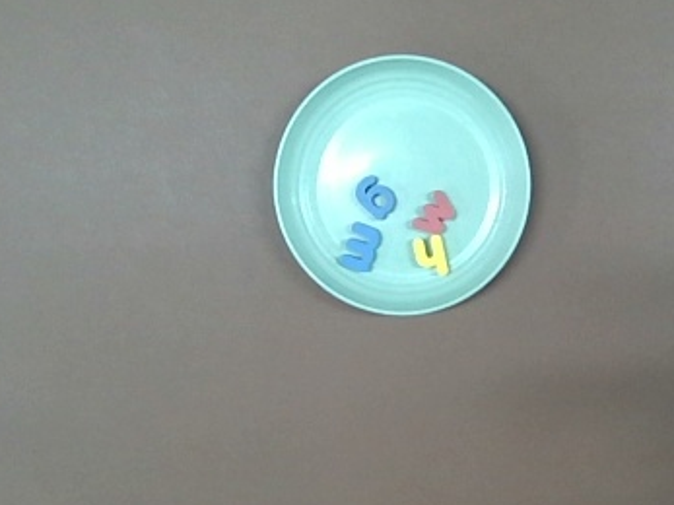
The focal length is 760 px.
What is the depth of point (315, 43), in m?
0.587
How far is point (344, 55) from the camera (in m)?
0.588
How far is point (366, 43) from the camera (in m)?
0.587
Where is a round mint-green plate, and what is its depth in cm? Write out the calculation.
Position in the image: (397, 131)
Endpoints: (402, 55), (402, 313)
Span in the image = 313 - 55 = 258 px
Actual span ≈ 19.8 cm
Depth = focal length * actual span / span in the image = 760 * 19.8 / 258 = 58.3 cm
